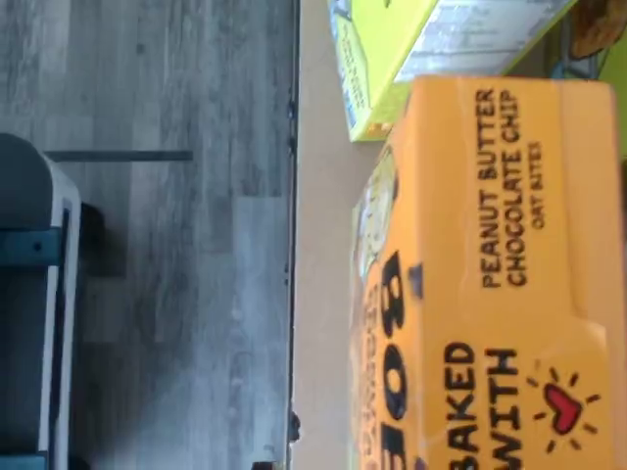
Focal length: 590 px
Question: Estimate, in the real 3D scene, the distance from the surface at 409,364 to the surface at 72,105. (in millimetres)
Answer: 1040 millimetres

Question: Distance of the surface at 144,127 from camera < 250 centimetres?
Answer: yes

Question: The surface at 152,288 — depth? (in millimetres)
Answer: 989 millimetres

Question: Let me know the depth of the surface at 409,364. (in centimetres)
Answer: 13.2 centimetres

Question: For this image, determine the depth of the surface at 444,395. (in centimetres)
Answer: 12.8 centimetres

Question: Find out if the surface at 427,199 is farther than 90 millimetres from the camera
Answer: yes

